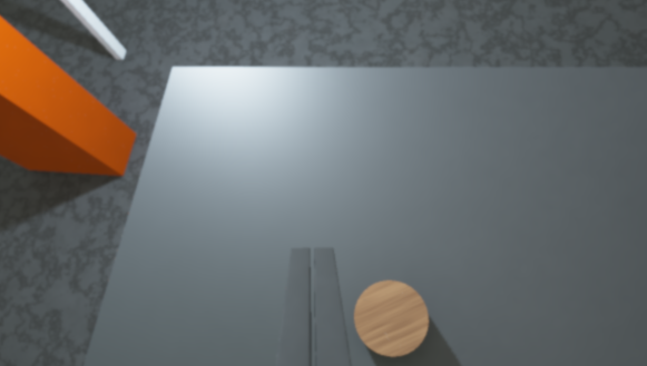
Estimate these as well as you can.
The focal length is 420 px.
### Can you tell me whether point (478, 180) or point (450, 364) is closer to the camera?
point (450, 364)

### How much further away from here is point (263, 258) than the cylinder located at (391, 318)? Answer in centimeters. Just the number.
5.9

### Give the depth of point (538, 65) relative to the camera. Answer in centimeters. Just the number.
146.7

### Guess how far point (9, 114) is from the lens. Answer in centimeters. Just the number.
117.3

